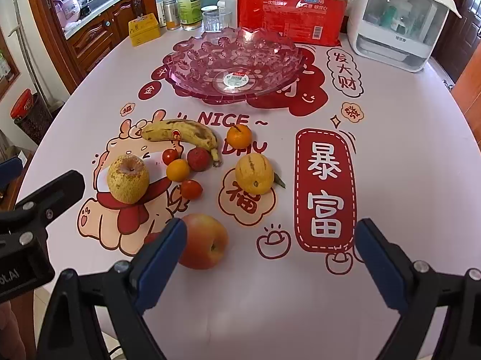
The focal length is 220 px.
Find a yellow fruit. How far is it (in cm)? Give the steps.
Pixel: (254, 172)
Edges: (247, 154), (261, 194)
Size in pixels = √((261 − 247)² + (194 − 154)²) = 42 px
Physical size ≈ 5.4 cm
Distance from the camera = focal length × physical size / size in pixels = 220 × 5.4 / 42 = 28.3 cm
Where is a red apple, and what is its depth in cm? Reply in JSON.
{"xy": [207, 243], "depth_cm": 21.1}
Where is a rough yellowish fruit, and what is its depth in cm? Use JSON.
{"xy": [128, 178], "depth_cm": 24.3}
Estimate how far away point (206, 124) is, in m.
0.36
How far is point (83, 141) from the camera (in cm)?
32.9
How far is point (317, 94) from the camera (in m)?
0.42
